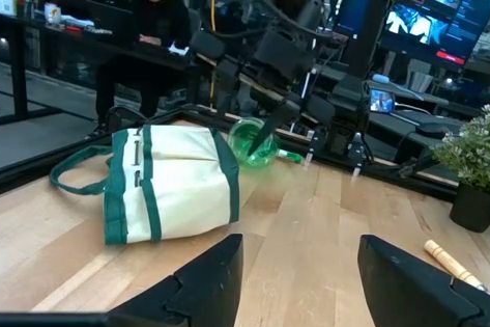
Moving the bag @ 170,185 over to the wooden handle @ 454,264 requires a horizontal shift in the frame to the right.
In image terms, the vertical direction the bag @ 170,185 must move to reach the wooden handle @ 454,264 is down.
